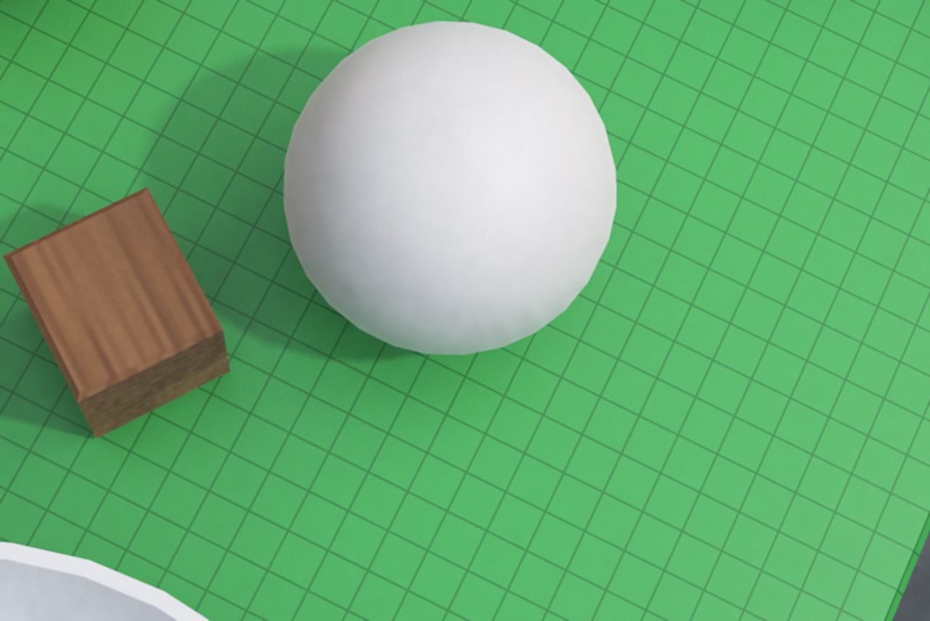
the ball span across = 64 mm
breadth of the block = 31 mm
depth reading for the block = 372 mm
